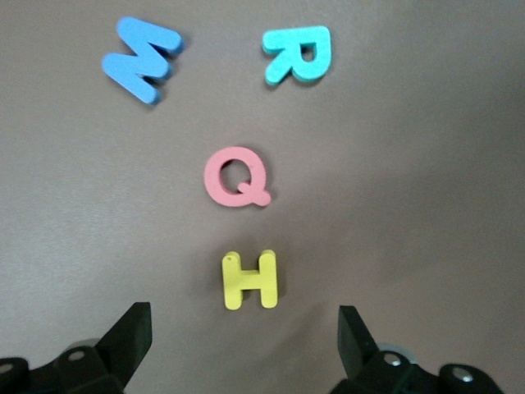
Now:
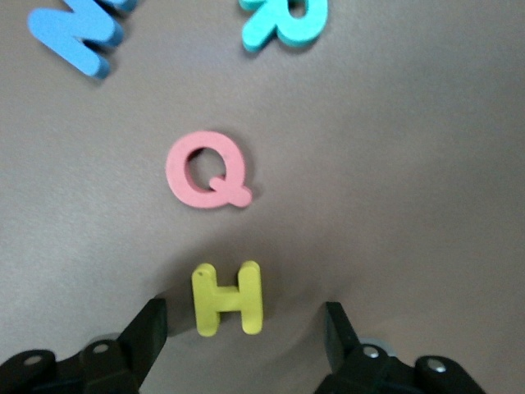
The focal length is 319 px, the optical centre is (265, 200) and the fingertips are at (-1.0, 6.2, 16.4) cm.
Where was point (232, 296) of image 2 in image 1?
[254, 277]
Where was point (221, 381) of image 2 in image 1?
[243, 347]
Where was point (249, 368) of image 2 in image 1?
[267, 337]
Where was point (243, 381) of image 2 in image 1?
[261, 347]
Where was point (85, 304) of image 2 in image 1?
[133, 284]
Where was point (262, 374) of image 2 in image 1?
[277, 341]
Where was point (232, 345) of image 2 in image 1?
[253, 317]
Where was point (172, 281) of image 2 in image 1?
[205, 265]
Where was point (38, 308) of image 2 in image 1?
[95, 287]
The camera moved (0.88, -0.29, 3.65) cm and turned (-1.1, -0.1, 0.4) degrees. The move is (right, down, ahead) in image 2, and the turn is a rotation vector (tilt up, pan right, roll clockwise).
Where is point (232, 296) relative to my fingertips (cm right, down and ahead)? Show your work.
Same point in image 1: (254, 277)
Lens distortion: small
Without the rotation = (254, 277) rotated by (1.1, 0.1, -0.4) degrees = (255, 271)
Disparity in y = 271 − 296 = -25 px
Pixels from centre = 271 − 200 = 71 px
Depth = (focal length × move down − pixels from centre × move ahead) ÷ disparity = (319 × (-0.29) − 71 × 3.65) ÷ (-25) = (-92.51 − 259.15) ÷ (-25) = -351.66 ÷ (-25) = 14.1 cm
Right of the camera = (x − centre x) × depth ÷ focal length = (232 − 265) × 14.1 ÷ 319 = -1.5 cm
Down from the camera = (y − centre y) × depth ÷ focal length = (296 − 200) × 14.1 ÷ 319 = 4.2 cm
From the fingertips = (right, down, depth) − fingertips = (-1.5, 4.2, 14.1) − (-1.0, 6.2, 16.4) = (-0.5, -2.0, -2.3) cm
Between the fingers? no
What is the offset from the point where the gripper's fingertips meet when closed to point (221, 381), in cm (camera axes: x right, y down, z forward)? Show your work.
Same point in image 1: (243, 347)
Lens distortion: small
Without the rotation = (243, 347) rotated by (1.1, 0.1, -0.4) degrees = (245, 340)
Disparity in y = 340 − 381 = -41 px
Pixels from centre = 340 − 200 = 140 px
Depth = (focal length × move down − pixels from centre × move ahead) ÷ disparity = (319 × (-0.29) − 140 × 3.65) ÷ (-41) = (-92.51 − 511) ÷ (-41) = -603.51 ÷ (-41) = 14.7 cm
Right of the camera = (x − centre x) × depth ÷ focal length = (221 − 265) × 14.7 ÷ 319 = -2.0 cm
Down from the camera = (y − centre y) × depth ÷ focal length = (381 − 200) × 14.7 ÷ 319 = 8.3 cm
From the fingertips = (right, down, depth) − fingertips = (-2.0, 8.3, 14.7) − (-1.0, 6.2, 16.4) = (-1.0, 2.1, -1.7) cm
Between the fingers? no
